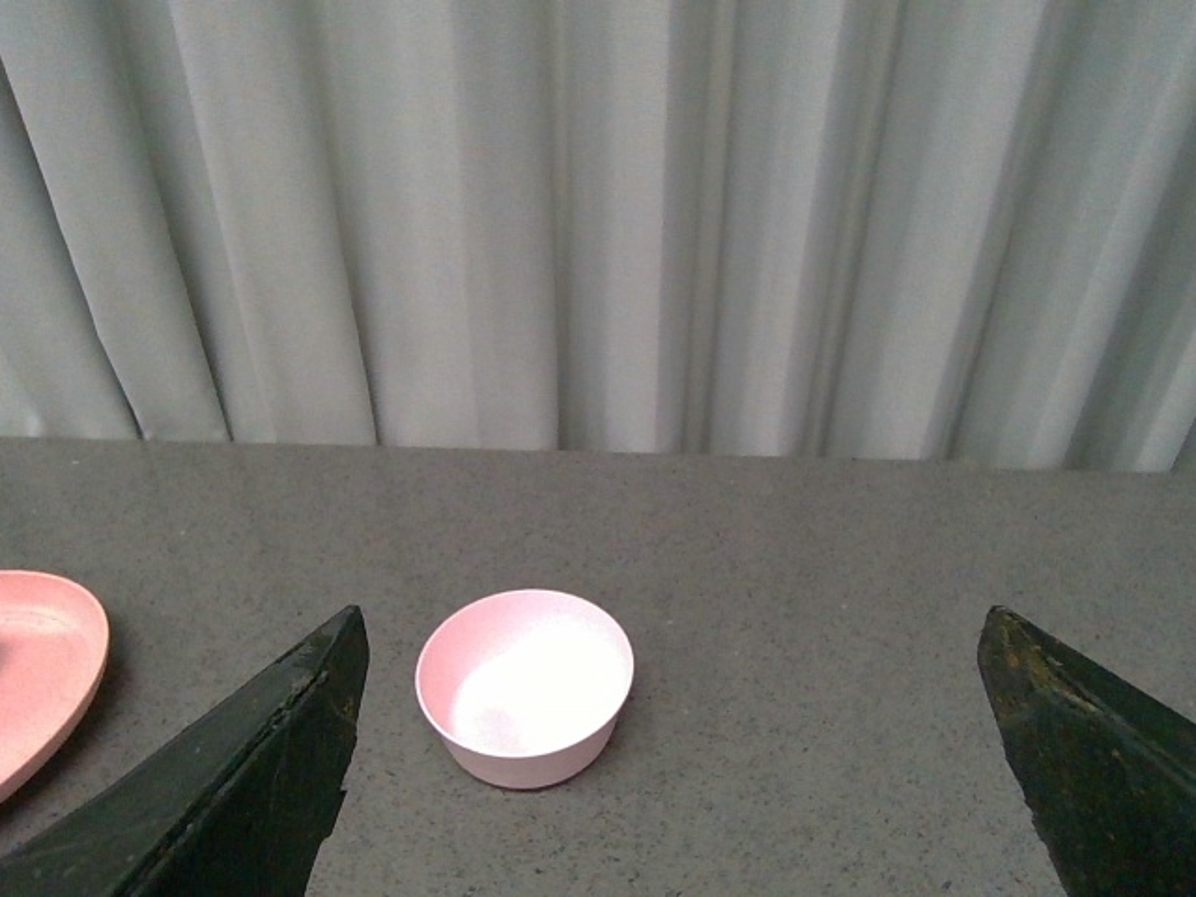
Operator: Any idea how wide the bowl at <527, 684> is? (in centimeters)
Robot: 12.3 cm
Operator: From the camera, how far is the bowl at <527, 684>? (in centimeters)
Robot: 46.3 cm
